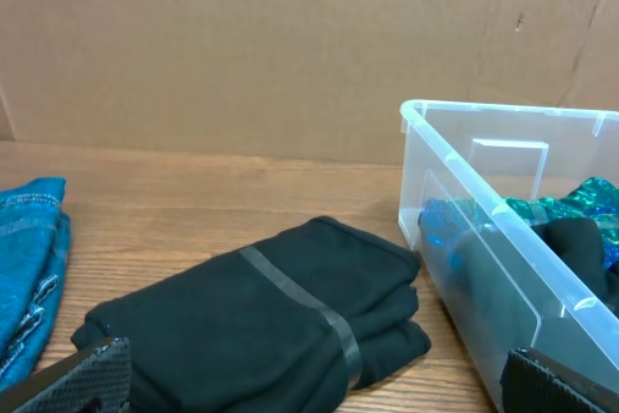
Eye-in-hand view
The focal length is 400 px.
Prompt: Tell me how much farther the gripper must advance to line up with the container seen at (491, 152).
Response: I'd say 37.0 centimetres.

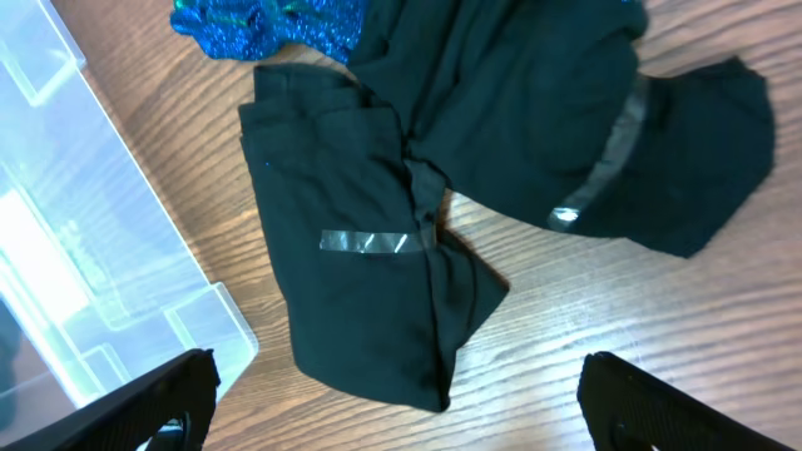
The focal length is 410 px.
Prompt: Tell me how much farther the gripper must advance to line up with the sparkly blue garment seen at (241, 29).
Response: I'd say 19.2 centimetres.

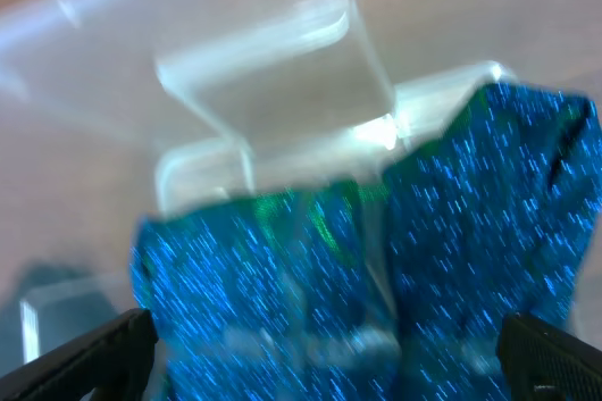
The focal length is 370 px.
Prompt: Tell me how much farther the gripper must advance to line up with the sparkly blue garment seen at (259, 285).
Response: I'd say 8.1 centimetres.

